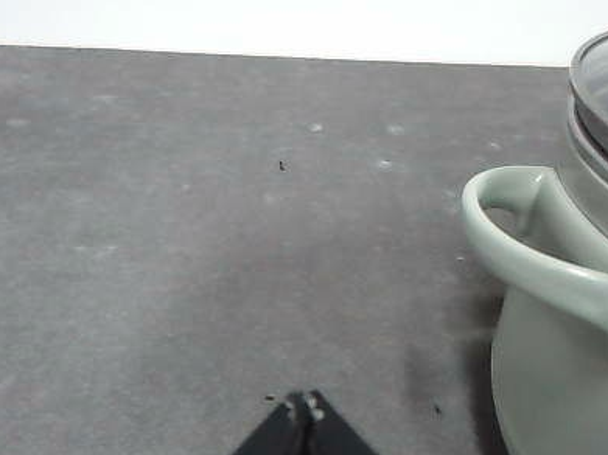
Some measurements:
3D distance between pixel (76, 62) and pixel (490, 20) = 16 inches
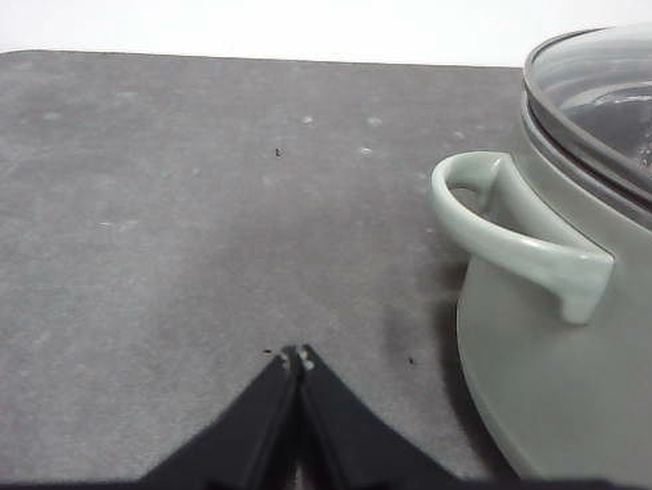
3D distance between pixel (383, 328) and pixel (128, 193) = 9 inches
